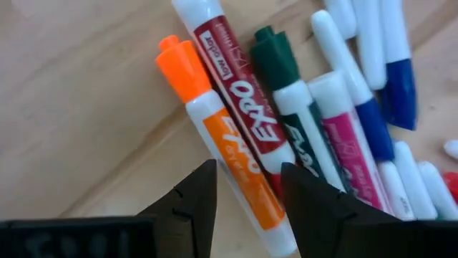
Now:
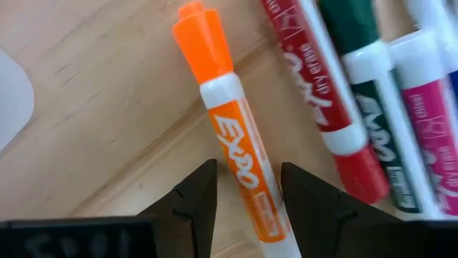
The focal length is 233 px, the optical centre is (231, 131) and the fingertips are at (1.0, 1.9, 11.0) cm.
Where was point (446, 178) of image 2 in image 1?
[361, 191]
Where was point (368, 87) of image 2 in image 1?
[292, 118]
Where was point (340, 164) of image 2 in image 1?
[277, 181]
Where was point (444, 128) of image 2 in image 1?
[355, 150]
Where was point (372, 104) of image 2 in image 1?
[297, 132]
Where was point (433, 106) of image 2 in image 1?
[345, 133]
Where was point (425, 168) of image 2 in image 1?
[345, 183]
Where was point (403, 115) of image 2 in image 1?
[323, 140]
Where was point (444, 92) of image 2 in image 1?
[353, 122]
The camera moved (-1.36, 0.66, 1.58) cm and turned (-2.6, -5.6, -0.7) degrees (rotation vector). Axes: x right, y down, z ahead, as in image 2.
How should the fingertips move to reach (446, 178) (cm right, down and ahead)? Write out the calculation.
Match in image 1: (361, 191)
Lens distortion: small
With the camera's turn undone = (361, 191) rotated by (2.6, 5.6, 0.7) degrees = (390, 185)
Parallax in x = 390 − 446 = -56 px
Pixels from centre = 390 − 231 = 159 px
Depth = (focal length × move right − pixels from centre × move ahead) / parallax = (233 × (-1.36) − 159 × 1.58) / (-56) = (-316.88 − 251.22) / (-56) = -568.1 / (-56) = 10.1 cm
Right of the camera ≈ 9.5 cm
Down from the camera ≈ 2.1 cm
From the fingertips = (right, down, depth) − fingertips = (9.5, 2.1, 10.1) − (1.0, 1.9, 11.0) = (8.5, 0.2, -0.9) cm
Is that point where the fingertips would close? no
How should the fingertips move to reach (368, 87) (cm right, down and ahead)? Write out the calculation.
Match in image 1: (292, 118)
Lens distortion: small
With the camera's turn undone = (292, 118) rotated by (2.6, 5.6, 0.7) degrees = (318, 108)
Parallax in x = 318 − 368 = -50 px
Pixels from centre = 318 − 231 = 87 px
Depth = (focal length × move right − pixels from centre × move ahead) / parallax = (233 × (-1.36) − 87 × 1.58) / (-50) = (-316.88 − 137.46) / (-50) = -454.34 / (-50) = 9.1 cm
Right of the camera = (x − centre x) × depth / focal length = (368 − 231) × 9.1 / 233 = 5.4 cm
Down from the camera = (y − centre y) × depth / focal length = (87 − 131) × 9.1 / 233 = -1.7 cm
From the fingertips = (right, down, depth) − fingertips = (5.4, -1.7, 9.1) − (1.0, 1.9, 11.0) = (4.4, -3.6, -1.9) cm
Is that point where the fingertips would close? no
